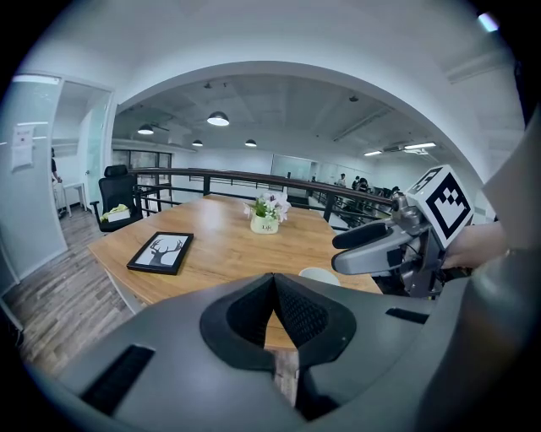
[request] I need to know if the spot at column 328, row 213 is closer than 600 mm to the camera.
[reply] no
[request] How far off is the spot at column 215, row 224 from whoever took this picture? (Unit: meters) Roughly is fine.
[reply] 0.58 m
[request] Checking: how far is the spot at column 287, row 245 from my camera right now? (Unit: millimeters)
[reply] 506 mm
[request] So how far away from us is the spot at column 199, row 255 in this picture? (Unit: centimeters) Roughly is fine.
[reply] 36 cm
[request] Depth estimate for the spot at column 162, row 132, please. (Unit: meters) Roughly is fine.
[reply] 3.34 m
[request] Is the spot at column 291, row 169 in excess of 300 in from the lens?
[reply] no
